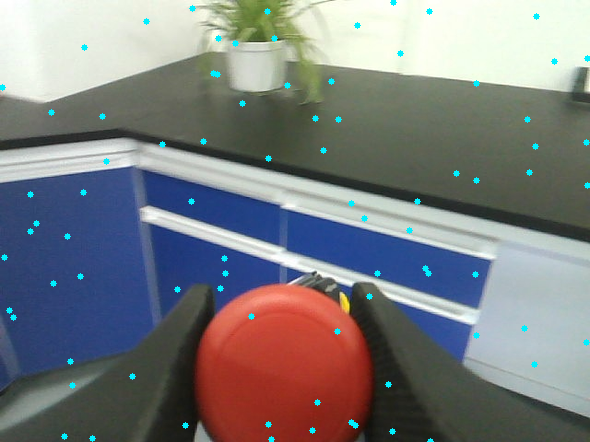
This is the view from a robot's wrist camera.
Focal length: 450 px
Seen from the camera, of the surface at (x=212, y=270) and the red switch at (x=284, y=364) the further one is the surface at (x=212, y=270).
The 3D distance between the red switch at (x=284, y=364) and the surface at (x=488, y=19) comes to 140.3 centimeters.
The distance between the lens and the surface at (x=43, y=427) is 6.0 centimeters.
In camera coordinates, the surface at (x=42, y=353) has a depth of 128.1 centimeters.
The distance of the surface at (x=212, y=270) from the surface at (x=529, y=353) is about 79.7 centimeters.
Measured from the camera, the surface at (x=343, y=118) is 107.1 centimeters away.
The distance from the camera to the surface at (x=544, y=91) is 124.0 centimeters.
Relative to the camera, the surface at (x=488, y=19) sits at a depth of 126.4 centimeters.
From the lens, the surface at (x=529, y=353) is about 110.9 centimeters away.
